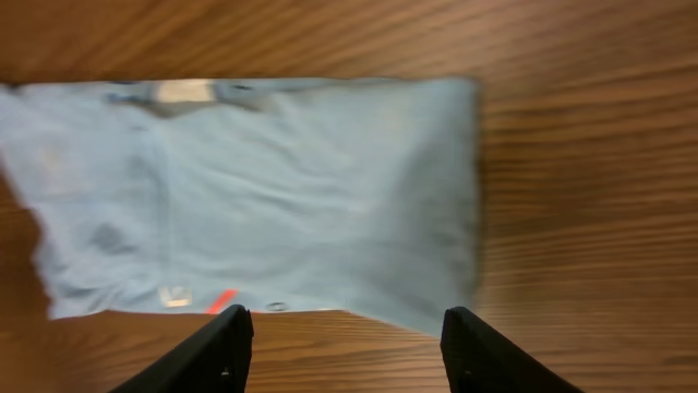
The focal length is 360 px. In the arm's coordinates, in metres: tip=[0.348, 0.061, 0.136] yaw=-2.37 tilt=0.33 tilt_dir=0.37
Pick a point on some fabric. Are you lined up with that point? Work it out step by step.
Fabric: at (277, 197)
Going straight down, the gripper lands at: (415, 186)
Offset right in the picture ≈ -0.097 m
Offset up in the picture ≈ -0.017 m
Picture right, in the arm's axes = (cos(yaw), sin(yaw)) = (cos(-2.37), sin(-2.37)) = (-0.717, -0.697)
Picture up, in the arm's axes = (-sin(yaw), cos(yaw)) = (0.697, -0.717)
Move = offset right · picture right + offset up · picture up = -0.097 · (-0.717, -0.697) + (-0.017) · (0.697, -0.717) = (0.058, 0.080) m
New position = tip + move = (0.348, 0.061) + (0.058, 0.080) = (0.406, 0.141) m
Length of the move = √(0.058² + 0.080²) = 0.099 m
Lined up (within 0.02 m)? 0.099 ≥ 0.02, so no
